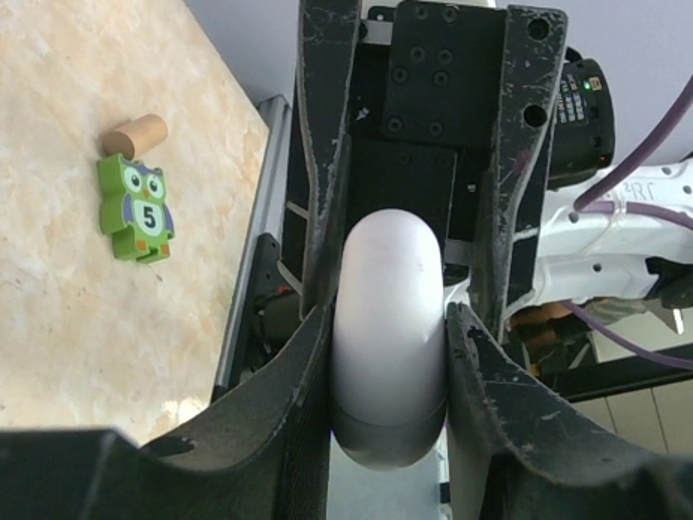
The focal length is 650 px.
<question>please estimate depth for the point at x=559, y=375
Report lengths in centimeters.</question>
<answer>421.9 cm</answer>
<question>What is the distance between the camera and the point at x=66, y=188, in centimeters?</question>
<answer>42.2 cm</answer>
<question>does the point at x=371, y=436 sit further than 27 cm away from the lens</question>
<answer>no</answer>
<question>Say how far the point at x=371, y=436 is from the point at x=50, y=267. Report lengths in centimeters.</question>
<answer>32.5 cm</answer>
